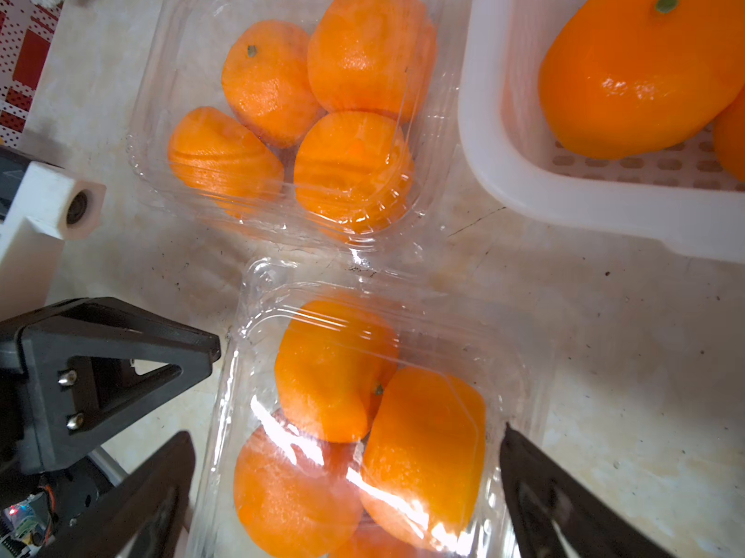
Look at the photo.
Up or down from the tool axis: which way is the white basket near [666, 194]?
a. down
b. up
b
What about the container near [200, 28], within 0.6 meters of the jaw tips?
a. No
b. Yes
b
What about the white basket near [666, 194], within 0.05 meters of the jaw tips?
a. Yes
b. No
b
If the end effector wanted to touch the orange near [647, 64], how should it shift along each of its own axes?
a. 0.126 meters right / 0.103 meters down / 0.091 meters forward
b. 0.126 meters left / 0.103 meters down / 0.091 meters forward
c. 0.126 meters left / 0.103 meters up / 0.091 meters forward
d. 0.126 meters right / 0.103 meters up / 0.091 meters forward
d
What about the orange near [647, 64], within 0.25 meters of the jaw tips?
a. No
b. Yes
b
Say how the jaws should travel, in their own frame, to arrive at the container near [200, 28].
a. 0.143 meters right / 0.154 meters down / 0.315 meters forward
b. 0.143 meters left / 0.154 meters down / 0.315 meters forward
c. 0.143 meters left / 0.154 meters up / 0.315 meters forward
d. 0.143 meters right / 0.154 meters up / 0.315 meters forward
c
